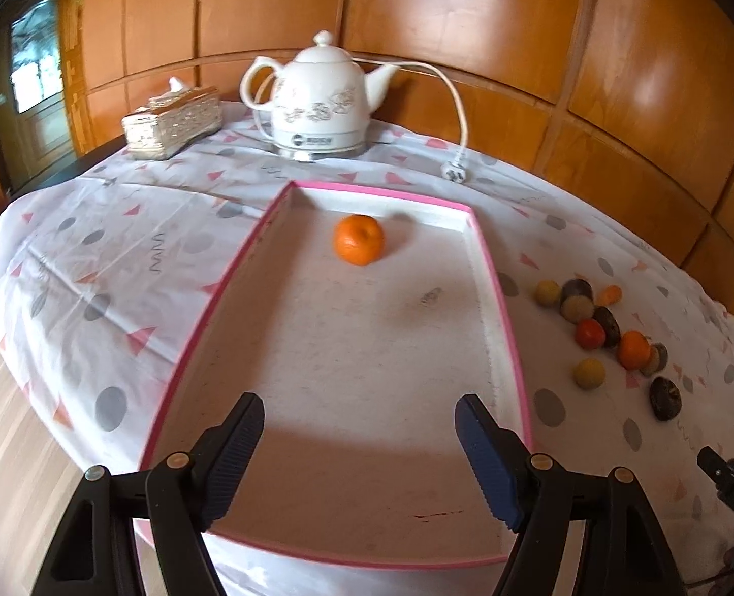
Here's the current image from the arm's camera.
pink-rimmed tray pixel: (503, 326)
